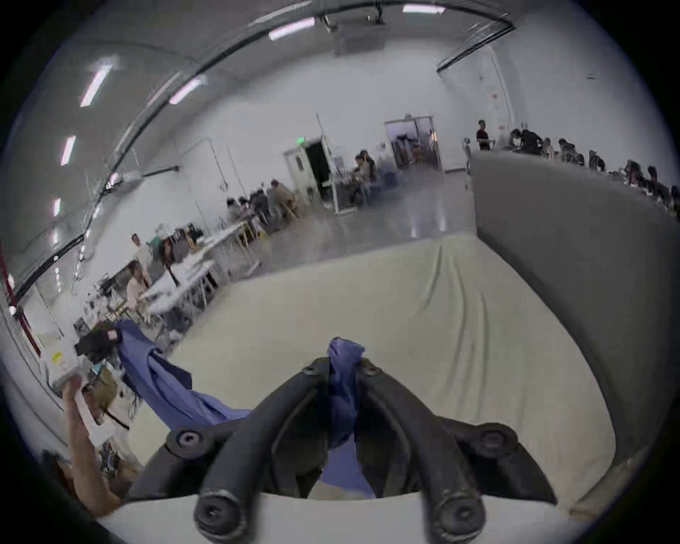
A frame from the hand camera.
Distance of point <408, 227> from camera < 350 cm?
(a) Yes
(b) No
a
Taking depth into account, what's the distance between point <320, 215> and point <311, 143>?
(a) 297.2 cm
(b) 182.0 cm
a
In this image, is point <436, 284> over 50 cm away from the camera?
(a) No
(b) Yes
b
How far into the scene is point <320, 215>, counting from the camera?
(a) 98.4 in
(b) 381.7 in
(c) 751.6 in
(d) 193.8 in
d
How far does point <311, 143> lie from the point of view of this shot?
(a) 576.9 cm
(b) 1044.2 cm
a
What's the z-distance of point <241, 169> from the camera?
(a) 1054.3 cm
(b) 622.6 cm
b
